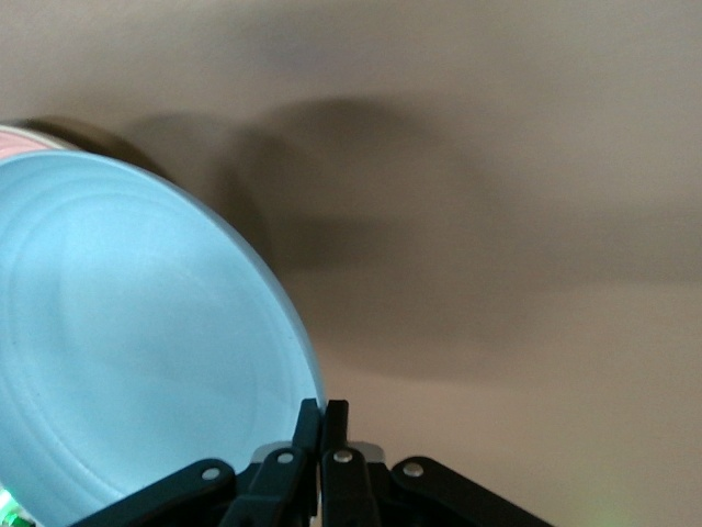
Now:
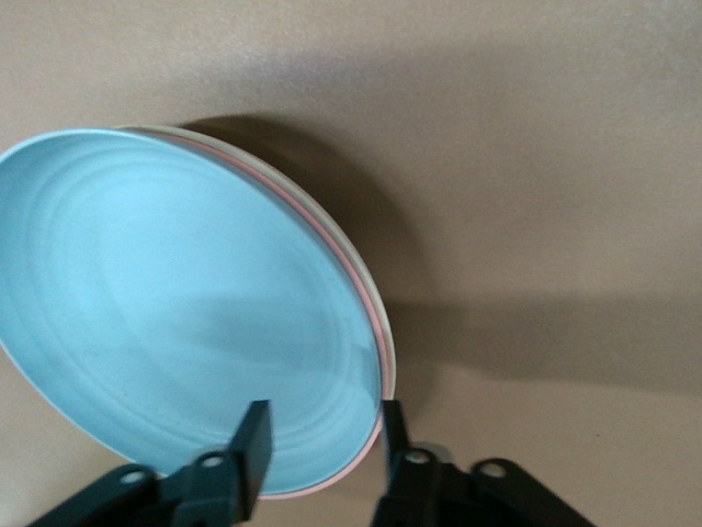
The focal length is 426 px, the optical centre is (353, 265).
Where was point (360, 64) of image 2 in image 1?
[121, 84]
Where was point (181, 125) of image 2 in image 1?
[26, 118]
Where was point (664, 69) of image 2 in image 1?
[268, 93]
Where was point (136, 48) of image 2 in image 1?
out of view
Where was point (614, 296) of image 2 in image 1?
[291, 221]
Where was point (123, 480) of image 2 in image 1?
on the gripper
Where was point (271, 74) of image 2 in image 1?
[73, 88]
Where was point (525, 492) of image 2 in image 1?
on the gripper
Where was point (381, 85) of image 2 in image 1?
[136, 97]
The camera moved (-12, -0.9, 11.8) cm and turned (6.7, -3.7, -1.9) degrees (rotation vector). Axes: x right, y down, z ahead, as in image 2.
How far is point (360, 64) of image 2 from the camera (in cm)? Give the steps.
Match in image 1: (121, 84)
Lens distortion: small
Corrected for the turn = (121, 84) rotated by (-6.7, 3.7, 1.9) degrees = (169, 138)
Parallax in x = 169 − 360 = -191 px
Pixels from centre = 169 − 353 = -184 px
Depth = (focal length × move right − pixels from centre × move ahead) ÷ parallax = (426 × (-12) − (-184) × 11.8) ÷ (-191) = (-5112 − (-2171.2)) ÷ (-191) = -2940.8 ÷ (-191) = 15.4 cm
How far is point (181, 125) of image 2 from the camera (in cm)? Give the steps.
Match in image 1: (26, 118)
Lens distortion: small
Corrected for the turn = (26, 118) rotated by (-6.7, 3.7, 1.9) degrees = (81, 168)
Parallax in x = 81 − 181 = -100 px
Pixels from centre = 81 − 353 = -272 px
Depth = (focal length × move right − pixels from centre × move ahead) ÷ parallax = (426 × (-12) − (-272) × 11.8) ÷ (-100) = (-5112 − (-3209.6)) ÷ (-100) = -1902.4 ÷ (-100) = 19.0 cm
